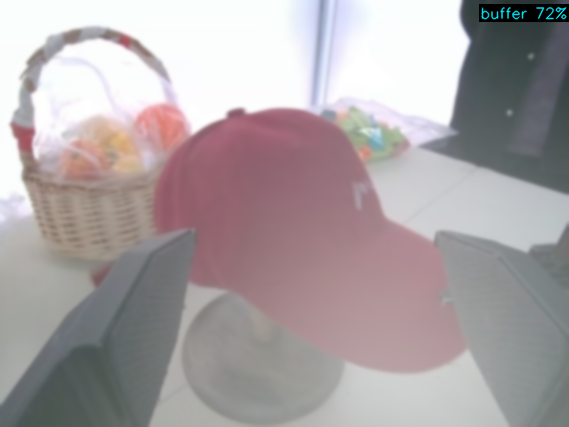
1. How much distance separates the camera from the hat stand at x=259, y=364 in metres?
0.291 meters
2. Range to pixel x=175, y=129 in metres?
0.422 meters
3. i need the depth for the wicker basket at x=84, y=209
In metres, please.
0.376 meters
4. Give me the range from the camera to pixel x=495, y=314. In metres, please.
0.076 meters
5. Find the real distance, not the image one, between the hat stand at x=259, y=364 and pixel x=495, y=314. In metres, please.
0.247 meters
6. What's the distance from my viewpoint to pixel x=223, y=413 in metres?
0.263 meters
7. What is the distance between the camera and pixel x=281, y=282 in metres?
0.191 meters
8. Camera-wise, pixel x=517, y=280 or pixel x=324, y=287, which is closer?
pixel x=517, y=280
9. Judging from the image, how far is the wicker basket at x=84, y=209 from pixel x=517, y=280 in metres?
0.406 meters
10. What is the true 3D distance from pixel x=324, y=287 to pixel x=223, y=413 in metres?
0.147 meters
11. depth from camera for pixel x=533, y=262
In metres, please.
0.074 meters
